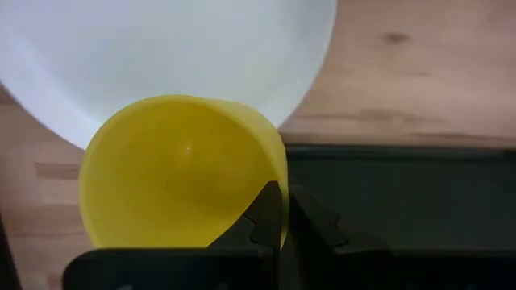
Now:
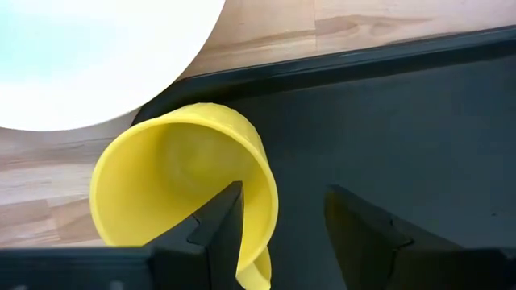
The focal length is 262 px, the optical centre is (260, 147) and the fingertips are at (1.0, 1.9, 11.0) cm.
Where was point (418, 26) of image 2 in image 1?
[434, 126]
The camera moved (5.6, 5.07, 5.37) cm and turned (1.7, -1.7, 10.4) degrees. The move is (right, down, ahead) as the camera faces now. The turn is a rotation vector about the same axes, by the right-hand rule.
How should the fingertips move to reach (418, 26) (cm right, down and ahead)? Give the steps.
Same point in image 1: (434, 126)
Lens distortion: small
Corrected for the turn = (434, 126) rotated by (-1.7, 1.7, -10.4) degrees = (439, 101)
Disparity in y = 101 - 26 = 75 px
Pixels from centre = 101 - 147 = -46 px
Depth = (focal length * move down - pixels from centre * move ahead) / disparity = (262 * 5.07 - (-46) * 5.37) / 75 = (1328.34 - (-247.02)) / 75 = 1575.36 / 75 = 21.0 cm
Right of the camera ≈ 12.8 cm
Down from the camera ≈ -9.9 cm
Offset = (right, down, depth) - fingertips = (12.8, -9.9, 21.0) - (1.0, 1.9, 11.0) = (11.8, -11.8, 10.0) cm
Between the fingers? no
